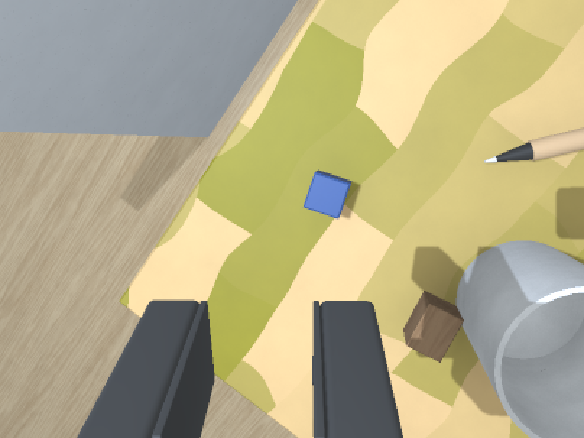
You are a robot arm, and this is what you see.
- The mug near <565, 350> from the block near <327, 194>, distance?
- The distance is about 19.6 centimeters.
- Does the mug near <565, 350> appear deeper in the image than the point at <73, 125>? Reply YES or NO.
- NO.
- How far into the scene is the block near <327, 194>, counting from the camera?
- Depth: 32.6 centimeters.
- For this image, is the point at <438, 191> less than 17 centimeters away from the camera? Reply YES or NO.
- NO.
